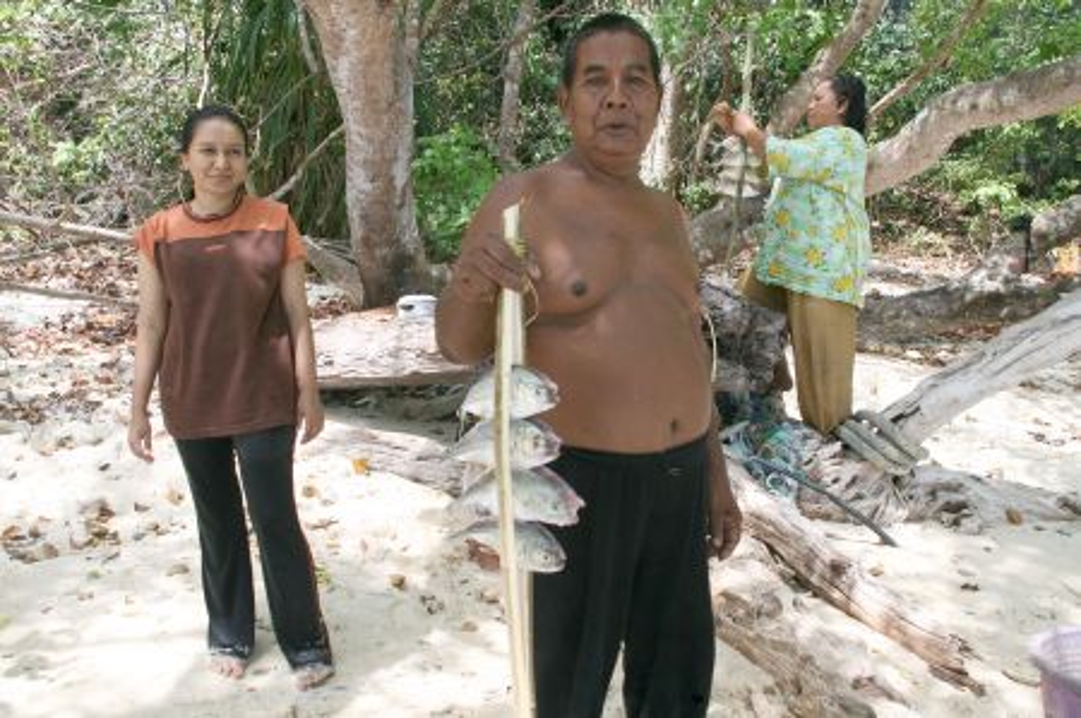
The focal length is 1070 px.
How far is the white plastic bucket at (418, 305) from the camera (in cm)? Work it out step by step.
Edge pixels: (396, 305), (436, 305)
Physical size: about 17.0 cm
Size in pixels = 436 - 396 = 40 px
Depth = focal length * physical size / size in pixels = 1070 * 17.0 / 40 = 454.8 cm
